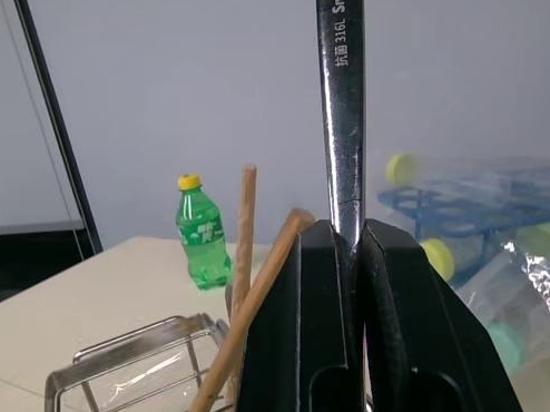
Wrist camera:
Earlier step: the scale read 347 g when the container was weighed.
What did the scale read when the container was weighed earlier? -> 347 g
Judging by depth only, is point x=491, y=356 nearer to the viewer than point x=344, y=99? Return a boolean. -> true
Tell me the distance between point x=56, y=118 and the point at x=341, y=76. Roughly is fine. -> about 108 cm
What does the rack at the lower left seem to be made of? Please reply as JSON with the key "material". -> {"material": "metal"}
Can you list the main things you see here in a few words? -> Bottles, wooden sticks, metal utensil, wire rack, table, gripper
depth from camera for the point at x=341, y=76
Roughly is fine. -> about 10 cm
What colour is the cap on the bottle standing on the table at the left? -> The cap is yellow.
